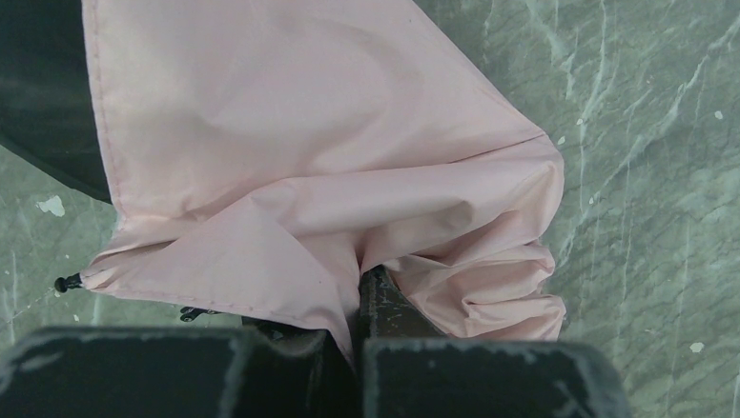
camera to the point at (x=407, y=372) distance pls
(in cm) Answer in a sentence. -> The point at (x=407, y=372) appears at a camera distance of 3.3 cm.
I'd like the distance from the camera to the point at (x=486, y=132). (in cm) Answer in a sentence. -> The depth of the point at (x=486, y=132) is 14.4 cm.
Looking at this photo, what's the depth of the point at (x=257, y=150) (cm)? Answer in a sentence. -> Measured from the camera, the point at (x=257, y=150) is 13.5 cm away.
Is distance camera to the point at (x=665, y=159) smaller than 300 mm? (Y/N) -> Y
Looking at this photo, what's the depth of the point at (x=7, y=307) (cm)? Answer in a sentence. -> The point at (x=7, y=307) sits 22.6 cm from the camera.
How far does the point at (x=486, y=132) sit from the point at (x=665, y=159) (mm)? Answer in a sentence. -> The Euclidean distance from the point at (x=665, y=159) to the point at (x=486, y=132) measures 137 mm.
